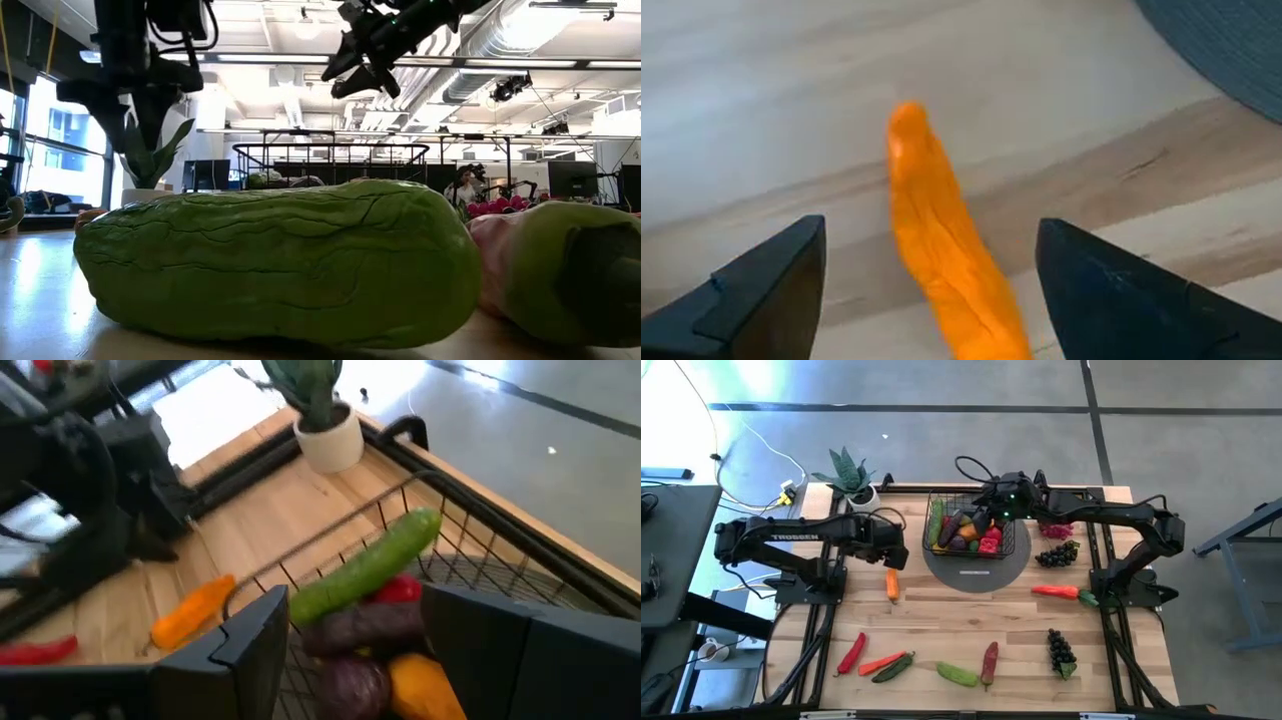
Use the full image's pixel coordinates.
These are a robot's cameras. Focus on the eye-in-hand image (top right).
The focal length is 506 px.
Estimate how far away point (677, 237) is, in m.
0.22
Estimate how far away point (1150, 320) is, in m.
0.07
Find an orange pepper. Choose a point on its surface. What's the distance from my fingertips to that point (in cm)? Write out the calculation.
Where the fingertips would meet: pixel (941, 243), depth ≈ 11.0 cm
Orange pepper: pixel (948, 252), depth ≈ 19.9 cm
Ahead = object depth − fingertip depth = 19.9 − 11.0 = 8.9 cm
Right of the fingertips ≈ 1.1 cm
Down from the fingertips ≈ 1.9 cm
Distance = √(ahead² + right² + down²) = √(8.9² + 1.1² + 1.9²) = 9.2 cm
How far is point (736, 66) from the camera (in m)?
0.20
